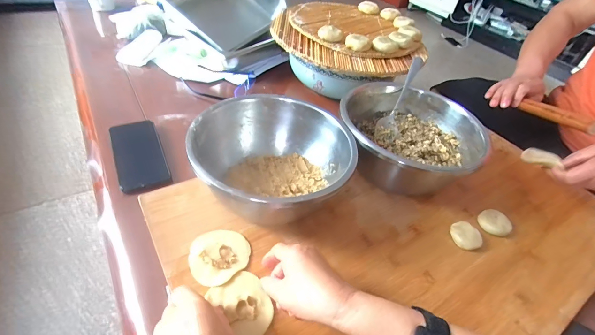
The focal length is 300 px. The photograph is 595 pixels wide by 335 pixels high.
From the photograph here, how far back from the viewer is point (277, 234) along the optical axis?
42.5 cm

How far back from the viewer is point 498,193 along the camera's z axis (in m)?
0.55

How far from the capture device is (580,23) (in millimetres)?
739

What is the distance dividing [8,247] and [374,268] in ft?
3.23

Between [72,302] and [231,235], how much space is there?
623 millimetres

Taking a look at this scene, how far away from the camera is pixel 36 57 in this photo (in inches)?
58.20

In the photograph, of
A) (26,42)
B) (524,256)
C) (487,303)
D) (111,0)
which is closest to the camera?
(487,303)

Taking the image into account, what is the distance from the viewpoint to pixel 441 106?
58.0cm

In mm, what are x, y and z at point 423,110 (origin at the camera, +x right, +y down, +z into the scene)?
(256, -115, 619)

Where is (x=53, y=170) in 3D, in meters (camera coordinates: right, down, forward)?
(-0.821, 0.009, 1.022)

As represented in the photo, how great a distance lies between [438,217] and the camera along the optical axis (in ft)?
1.63

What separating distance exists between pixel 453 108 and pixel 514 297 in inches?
12.67

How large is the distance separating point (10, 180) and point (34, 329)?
1.854ft

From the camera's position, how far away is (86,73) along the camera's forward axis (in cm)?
68.6

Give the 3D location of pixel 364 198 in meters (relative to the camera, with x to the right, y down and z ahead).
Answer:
(0.111, 0.051, 0.505)

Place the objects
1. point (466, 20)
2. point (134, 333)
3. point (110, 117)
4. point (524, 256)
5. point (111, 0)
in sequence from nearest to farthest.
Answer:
point (134, 333)
point (524, 256)
point (110, 117)
point (111, 0)
point (466, 20)

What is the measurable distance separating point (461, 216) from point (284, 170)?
0.30 m

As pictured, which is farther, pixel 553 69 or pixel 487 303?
pixel 553 69

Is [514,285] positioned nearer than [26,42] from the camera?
Yes

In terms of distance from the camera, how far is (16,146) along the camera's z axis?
1.08 meters

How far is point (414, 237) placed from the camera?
0.46 m

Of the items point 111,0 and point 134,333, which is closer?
point 134,333

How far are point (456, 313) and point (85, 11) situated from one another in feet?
4.05
